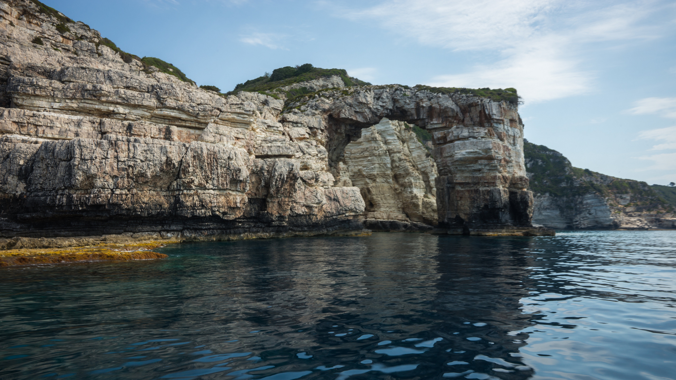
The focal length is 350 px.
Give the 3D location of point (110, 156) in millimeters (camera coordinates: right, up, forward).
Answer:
(-17770, 2640, 27094)

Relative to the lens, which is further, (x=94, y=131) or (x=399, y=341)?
(x=94, y=131)

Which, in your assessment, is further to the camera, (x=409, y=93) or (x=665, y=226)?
(x=665, y=226)

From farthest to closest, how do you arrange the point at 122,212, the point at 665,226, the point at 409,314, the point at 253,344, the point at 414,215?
the point at 665,226, the point at 414,215, the point at 122,212, the point at 409,314, the point at 253,344

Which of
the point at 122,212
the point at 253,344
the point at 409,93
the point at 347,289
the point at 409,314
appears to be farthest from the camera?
the point at 409,93

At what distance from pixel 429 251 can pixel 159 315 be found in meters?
17.6

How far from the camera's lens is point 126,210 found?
28062 mm

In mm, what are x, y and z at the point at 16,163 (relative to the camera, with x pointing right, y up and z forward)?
(-23482, 1946, 25422)

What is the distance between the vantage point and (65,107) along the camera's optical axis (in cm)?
2931

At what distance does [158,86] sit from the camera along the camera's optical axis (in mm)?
32781

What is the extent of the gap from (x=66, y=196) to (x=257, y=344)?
1079 inches

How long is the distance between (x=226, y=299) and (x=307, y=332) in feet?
12.2

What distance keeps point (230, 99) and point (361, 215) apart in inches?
896

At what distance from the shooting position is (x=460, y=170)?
4575 cm

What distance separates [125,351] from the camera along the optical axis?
18.2 ft

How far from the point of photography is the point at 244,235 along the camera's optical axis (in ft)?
119

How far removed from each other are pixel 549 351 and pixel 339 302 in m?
4.76

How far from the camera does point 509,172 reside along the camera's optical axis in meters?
45.7

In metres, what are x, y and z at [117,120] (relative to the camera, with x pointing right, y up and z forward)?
(-19.41, 6.14, 30.62)

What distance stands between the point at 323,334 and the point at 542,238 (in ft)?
120

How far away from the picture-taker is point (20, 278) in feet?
41.7

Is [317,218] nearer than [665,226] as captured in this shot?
Yes

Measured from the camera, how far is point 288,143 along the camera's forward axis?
1545 inches
